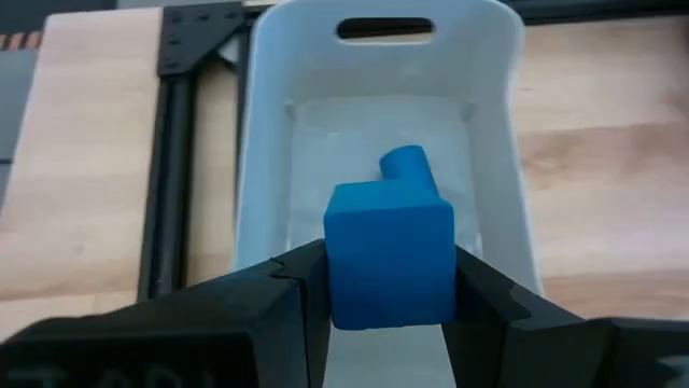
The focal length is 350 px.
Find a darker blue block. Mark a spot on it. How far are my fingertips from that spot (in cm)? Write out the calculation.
Where the fingertips would meet: at (380, 258), depth ≈ 11.0 cm
Darker blue block: at (389, 264), depth ≈ 8.0 cm
Forward = object depth - fingertip depth = 8.0 - 11.0 = -3.0 cm
Right of the fingertips ≈ -0.1 cm
Down from the fingertips ≈ -0.4 cm
Total distance = √(forward² + right² + down²) = √((-3.0)² + (-0.1)² + (-0.4)²) = 3.0 cm
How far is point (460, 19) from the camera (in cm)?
18.7
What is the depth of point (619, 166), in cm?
24.2
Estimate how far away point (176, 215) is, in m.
0.21
